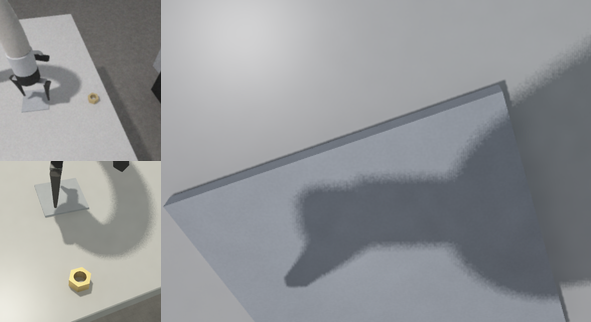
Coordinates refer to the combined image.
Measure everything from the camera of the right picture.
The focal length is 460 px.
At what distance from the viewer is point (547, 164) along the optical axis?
133 mm

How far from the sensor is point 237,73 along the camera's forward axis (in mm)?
120

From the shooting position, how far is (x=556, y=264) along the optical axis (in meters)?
0.154

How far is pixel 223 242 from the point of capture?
0.473 feet

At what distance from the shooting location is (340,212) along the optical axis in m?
0.137

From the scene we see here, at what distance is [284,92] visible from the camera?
123mm

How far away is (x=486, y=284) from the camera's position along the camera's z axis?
0.152 meters

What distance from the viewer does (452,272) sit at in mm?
150

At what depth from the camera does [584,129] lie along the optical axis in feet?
0.415
